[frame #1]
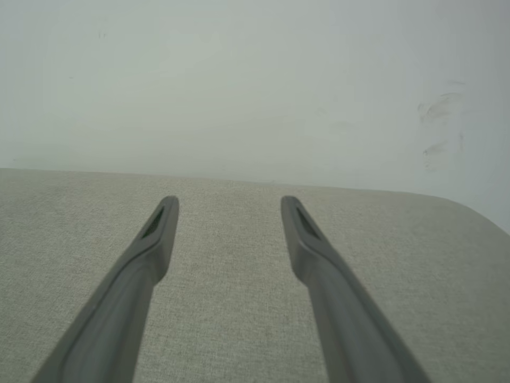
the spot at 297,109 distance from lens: 23 in.
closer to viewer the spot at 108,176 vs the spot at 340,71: The spot at 108,176.
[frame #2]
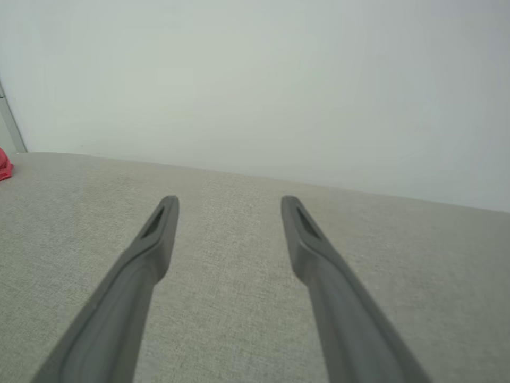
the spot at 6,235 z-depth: 11 in.
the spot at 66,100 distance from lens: 27 in.
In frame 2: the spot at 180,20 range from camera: 21 in.
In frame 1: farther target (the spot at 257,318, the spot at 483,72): The spot at 483,72.
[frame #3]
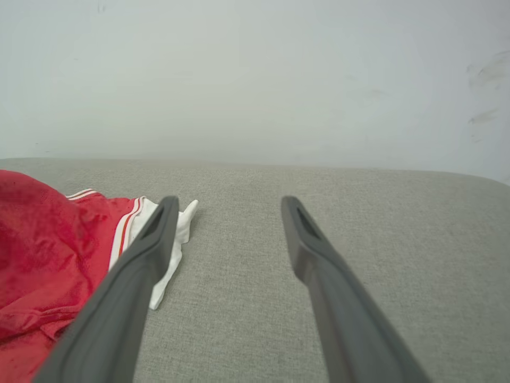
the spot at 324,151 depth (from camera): 24 in.
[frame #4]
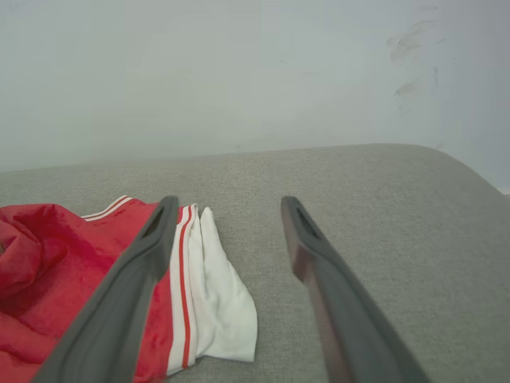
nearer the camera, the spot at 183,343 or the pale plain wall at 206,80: The spot at 183,343.
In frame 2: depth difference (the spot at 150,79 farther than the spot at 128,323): 21 in.
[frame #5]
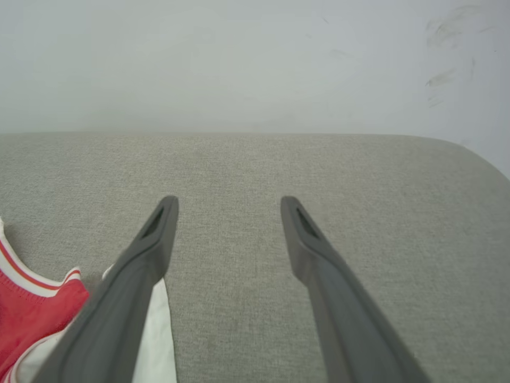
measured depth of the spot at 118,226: 9 in.
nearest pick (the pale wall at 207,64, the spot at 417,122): The pale wall at 207,64.
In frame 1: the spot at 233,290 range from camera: 10 in.
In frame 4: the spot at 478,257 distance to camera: 10 in.
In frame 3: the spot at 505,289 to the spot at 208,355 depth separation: 2 in.
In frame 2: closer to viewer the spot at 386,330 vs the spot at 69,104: The spot at 386,330.
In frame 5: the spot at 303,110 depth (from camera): 22 in.
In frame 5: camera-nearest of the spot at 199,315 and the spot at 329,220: The spot at 199,315.
